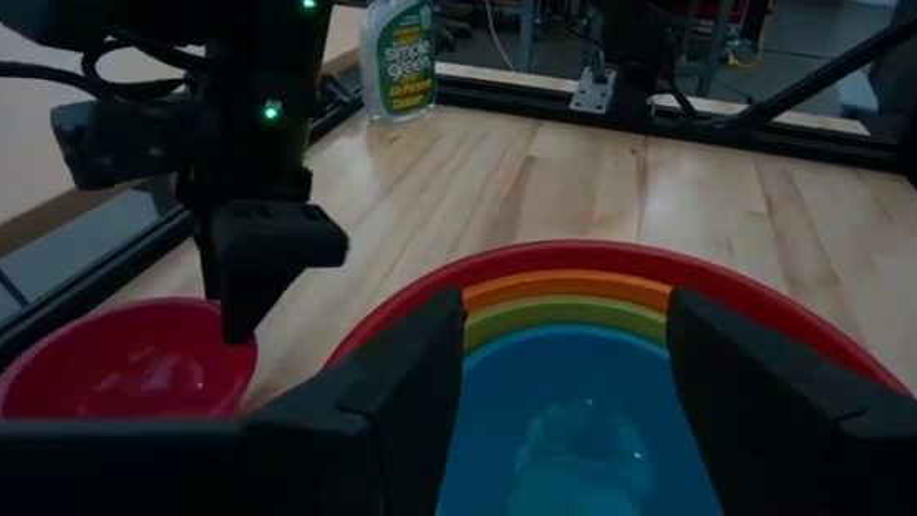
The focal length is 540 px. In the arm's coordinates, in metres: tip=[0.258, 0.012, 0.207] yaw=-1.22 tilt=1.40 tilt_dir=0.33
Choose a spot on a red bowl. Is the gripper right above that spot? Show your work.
Red bowl: pixel (136, 364)
Going straight down, the gripper lands: below the picture
Error right in the picture ≈ -0.231 m
Error up in the picture ≈ 0.148 m
Picture right, in the arm's axes = (cos(yaw), sin(yaw)) = (cos(-1.22), sin(-1.22)) = (0.344, -0.939)
Picture up, in the arm's axes = (-sin(yaw), cos(yaw)) = (0.939, 0.344)
Move = error right × picture right + error up × picture up = -0.231 × (0.344, -0.939) + 0.148 × (0.939, 0.344) = (0.060, 0.268) m
New position = tip + move = (0.258, 0.012) + (0.060, 0.268) = (0.318, 0.280) m
Length of the move = √(0.060² + 0.268²) = 0.275 m
Lined up (within 0.02 m)? 0.275 ≥ 0.02, so no
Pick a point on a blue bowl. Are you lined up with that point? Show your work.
Blue bowl: pixel (571, 438)
Going straight down, the gripper lands: below the picture
Error right in the picture ≈ 0.026 m
Error up in the picture ≈ 0.106 m
Picture right, in the arm's axes = (cos(yaw), sin(yaw)) = (cos(-1.22), sin(-1.22)) = (0.344, -0.939)
Picture up, in the arm's axes = (-sin(yaw), cos(yaw)) = (0.939, 0.344)
Move = error right × picture right + error up × picture up = 0.026 × (0.344, -0.939) + 0.106 × (0.939, 0.344) = (0.108, 0.012) m
New position = tip + move = (0.258, 0.012) + (0.108, 0.012) = (0.366, 0.024) m
Length of the move = √(0.108² + 0.012²) = 0.109 m
Lined up (within 0.02 m)? 0.109 ≥ 0.02, so no
